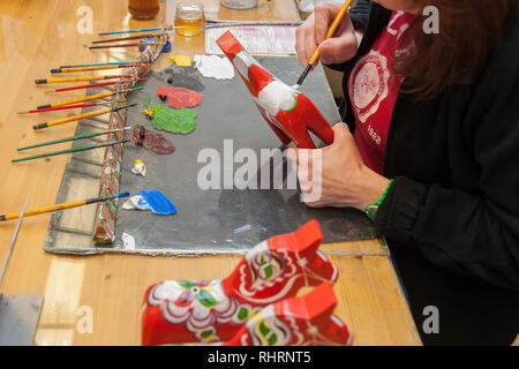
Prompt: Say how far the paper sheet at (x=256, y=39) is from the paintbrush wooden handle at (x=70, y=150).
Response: 46.2 cm

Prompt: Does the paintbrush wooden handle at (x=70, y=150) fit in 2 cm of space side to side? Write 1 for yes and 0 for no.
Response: 1

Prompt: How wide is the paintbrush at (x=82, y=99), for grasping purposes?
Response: 0.7 cm

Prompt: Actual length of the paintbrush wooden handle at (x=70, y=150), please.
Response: 16.8 cm

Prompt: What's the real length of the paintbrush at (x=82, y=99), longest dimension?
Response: 19.7 cm

